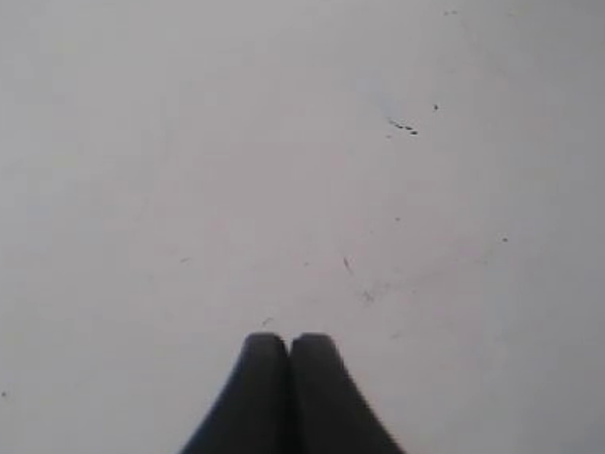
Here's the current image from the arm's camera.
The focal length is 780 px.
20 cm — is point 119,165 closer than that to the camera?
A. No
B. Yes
A. No
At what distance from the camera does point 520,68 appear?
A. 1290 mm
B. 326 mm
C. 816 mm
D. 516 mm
B. 326 mm
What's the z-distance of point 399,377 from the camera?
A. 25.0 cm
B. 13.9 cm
A. 25.0 cm
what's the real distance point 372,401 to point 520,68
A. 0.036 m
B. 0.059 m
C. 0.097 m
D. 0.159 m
D. 0.159 m
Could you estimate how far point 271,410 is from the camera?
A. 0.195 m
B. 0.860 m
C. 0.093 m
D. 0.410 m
C. 0.093 m
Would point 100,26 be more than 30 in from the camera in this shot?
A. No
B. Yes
A. No
